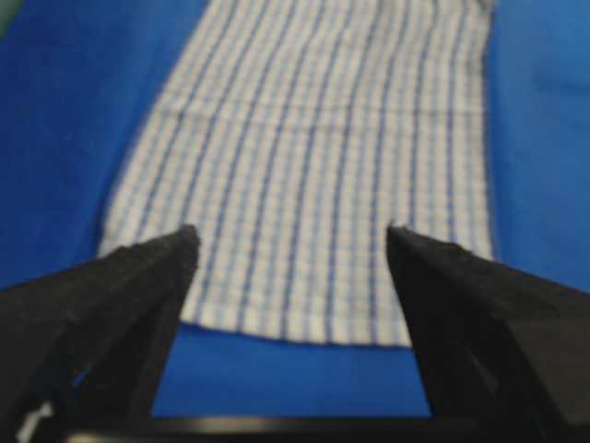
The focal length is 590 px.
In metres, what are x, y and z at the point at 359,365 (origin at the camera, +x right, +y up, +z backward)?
(0.043, -0.084, -0.333)

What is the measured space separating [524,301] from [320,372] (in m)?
0.250

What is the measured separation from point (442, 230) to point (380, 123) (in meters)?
0.108

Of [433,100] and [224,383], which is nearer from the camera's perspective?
[224,383]

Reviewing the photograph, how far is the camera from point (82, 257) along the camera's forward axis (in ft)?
1.254

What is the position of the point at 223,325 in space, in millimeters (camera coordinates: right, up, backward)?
(-37, -64, -350)

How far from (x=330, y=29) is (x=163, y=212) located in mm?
245

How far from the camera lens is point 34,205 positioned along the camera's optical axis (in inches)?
16.09

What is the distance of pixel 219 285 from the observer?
1.204 ft

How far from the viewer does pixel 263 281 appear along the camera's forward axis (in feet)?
1.209

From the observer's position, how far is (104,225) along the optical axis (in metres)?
0.397

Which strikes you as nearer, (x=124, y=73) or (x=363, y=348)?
(x=363, y=348)

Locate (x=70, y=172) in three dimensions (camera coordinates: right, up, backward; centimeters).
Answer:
(-15.7, 3.3, -42.8)

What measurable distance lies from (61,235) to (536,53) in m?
0.414

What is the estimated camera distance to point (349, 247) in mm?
384

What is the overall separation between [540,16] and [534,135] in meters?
0.154

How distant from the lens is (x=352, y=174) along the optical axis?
424mm

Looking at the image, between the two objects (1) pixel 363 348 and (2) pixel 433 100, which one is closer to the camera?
(1) pixel 363 348

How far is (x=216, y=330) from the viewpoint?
0.350 meters

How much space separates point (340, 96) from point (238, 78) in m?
0.088

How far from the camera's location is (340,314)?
35.3 cm
